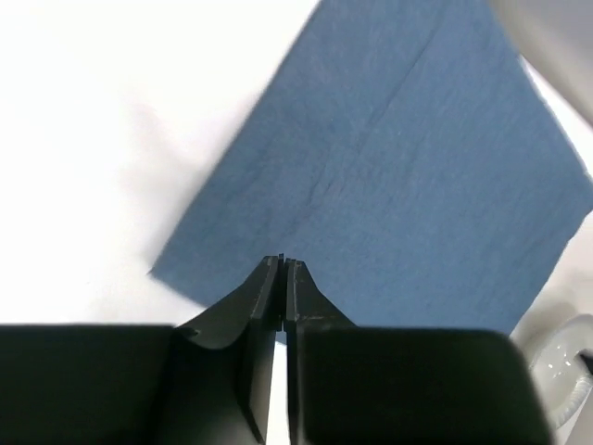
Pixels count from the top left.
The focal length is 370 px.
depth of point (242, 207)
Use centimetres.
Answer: Depth: 30.1 cm.
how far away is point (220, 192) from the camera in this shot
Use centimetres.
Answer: About 29.1 cm.
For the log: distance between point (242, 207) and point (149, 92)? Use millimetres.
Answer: I'd say 108 mm.
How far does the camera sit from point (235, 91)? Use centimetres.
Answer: Depth: 27.8 cm.
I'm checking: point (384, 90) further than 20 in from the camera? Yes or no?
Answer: no
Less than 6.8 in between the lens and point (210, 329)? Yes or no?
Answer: yes
